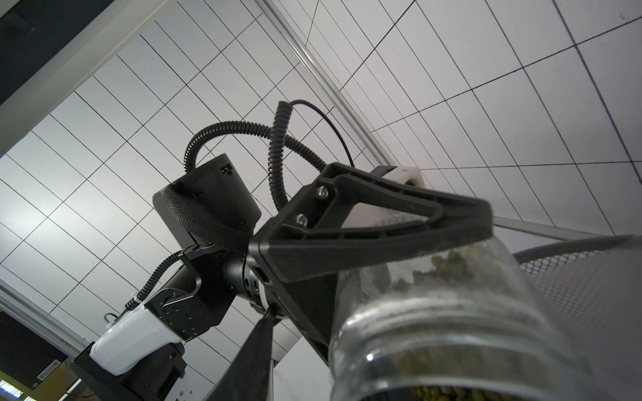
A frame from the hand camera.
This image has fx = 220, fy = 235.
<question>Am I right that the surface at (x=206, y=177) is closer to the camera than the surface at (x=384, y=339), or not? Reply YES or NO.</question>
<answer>NO</answer>
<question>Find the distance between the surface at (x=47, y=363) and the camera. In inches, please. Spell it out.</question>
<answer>twenty-six inches</answer>
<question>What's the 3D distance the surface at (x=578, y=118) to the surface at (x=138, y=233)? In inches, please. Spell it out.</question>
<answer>thirty-seven inches</answer>
